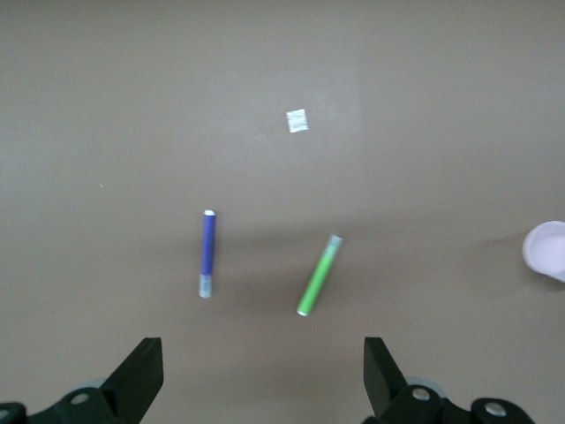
1. Would the left-right distance between the green pen @ (322, 268) and the purple pen @ (208, 230) start shrinking if the green pen @ (322, 268) rolled toward the left of the picture?
Yes.
2. Working rightmost-first in the camera view, which should be grasped before the other, the green pen @ (322, 268) or the purple pen @ (208, 230)?
The green pen.
